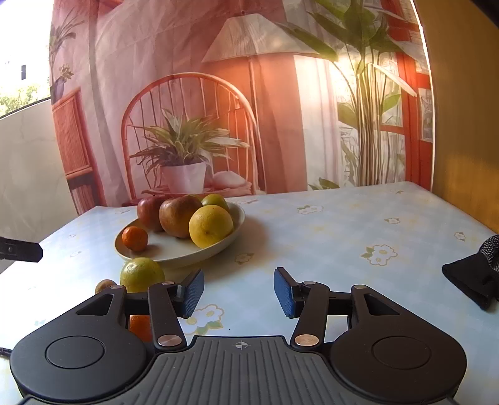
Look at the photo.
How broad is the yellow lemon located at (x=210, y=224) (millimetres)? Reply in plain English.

To fit around the yellow lemon located at (x=210, y=224), the fingers should spread 56 millimeters.

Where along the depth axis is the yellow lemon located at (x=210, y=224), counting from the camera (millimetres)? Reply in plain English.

The camera sees the yellow lemon located at (x=210, y=224) at a depth of 278 millimeters.

